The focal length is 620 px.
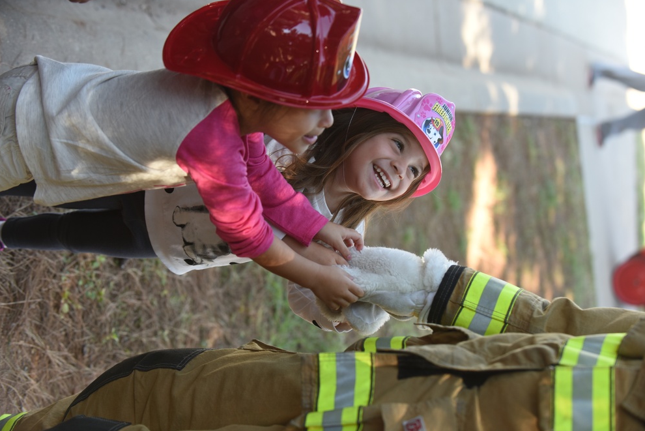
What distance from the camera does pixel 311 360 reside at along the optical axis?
57.0 inches

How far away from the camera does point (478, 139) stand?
539cm

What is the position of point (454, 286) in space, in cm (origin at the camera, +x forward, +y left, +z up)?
(162, -34, -18)

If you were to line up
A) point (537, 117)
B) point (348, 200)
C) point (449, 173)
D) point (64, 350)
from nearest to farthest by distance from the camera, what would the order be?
point (348, 200)
point (64, 350)
point (449, 173)
point (537, 117)

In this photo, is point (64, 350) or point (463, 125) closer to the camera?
point (64, 350)

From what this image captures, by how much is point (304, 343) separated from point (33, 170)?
2290 mm

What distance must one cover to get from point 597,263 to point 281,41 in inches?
261

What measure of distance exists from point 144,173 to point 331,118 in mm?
547

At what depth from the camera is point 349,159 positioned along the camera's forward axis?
2130 millimetres

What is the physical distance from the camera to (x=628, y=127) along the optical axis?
7.51 metres

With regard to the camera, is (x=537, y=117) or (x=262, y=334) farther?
(x=537, y=117)

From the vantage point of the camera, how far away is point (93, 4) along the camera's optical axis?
2.87 meters

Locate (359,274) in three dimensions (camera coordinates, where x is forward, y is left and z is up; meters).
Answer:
(1.76, -0.11, -0.17)

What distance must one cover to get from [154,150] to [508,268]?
4389mm

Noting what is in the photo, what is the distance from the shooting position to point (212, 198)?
1.60 metres

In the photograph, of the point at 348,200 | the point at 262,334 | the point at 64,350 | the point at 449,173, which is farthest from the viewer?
the point at 449,173

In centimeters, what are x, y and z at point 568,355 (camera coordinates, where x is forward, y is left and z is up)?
(134, -53, -30)

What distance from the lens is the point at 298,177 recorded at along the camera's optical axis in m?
2.21

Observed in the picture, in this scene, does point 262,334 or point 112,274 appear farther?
point 262,334

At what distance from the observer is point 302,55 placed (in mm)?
1505

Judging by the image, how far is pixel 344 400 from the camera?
1.41 m

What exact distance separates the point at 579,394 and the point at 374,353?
448 mm

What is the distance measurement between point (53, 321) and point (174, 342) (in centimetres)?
66
